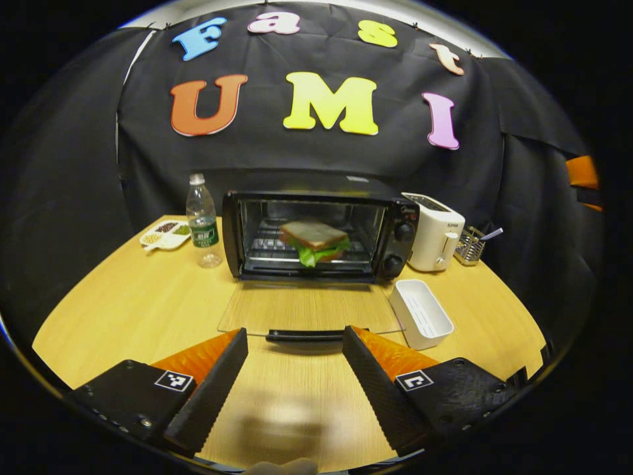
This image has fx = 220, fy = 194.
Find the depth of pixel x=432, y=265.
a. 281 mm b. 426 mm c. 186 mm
b. 426 mm
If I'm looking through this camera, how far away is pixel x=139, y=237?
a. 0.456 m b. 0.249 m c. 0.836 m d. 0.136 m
a. 0.456 m
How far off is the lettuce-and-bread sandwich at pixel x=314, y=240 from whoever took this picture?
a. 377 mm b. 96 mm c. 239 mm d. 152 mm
a. 377 mm
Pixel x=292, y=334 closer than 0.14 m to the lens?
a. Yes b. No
b. No
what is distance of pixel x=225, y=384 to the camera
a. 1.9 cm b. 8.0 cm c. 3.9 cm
b. 8.0 cm
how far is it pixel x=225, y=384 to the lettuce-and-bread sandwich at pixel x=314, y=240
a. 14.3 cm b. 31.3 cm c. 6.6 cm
b. 31.3 cm
